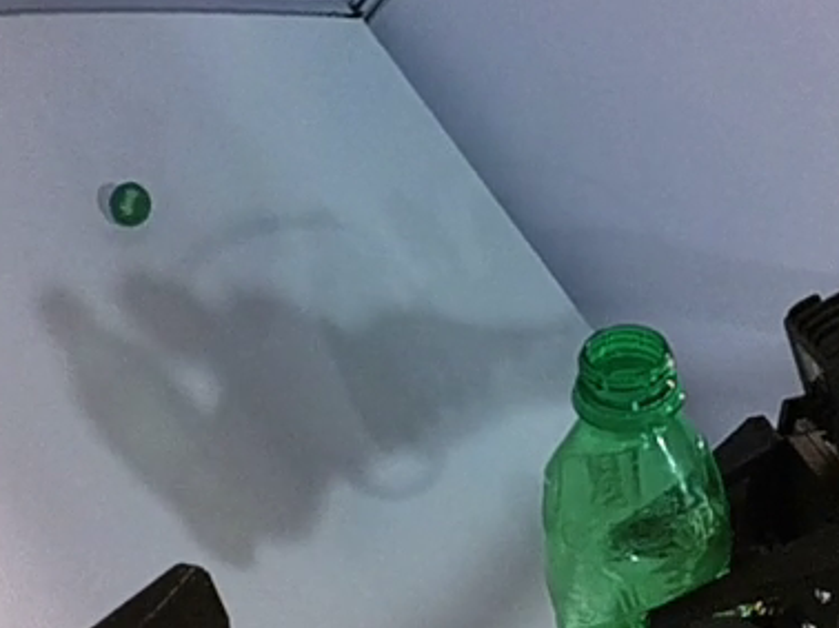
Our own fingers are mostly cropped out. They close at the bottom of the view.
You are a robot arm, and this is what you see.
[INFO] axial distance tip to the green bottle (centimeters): 9.3
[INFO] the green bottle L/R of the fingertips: right
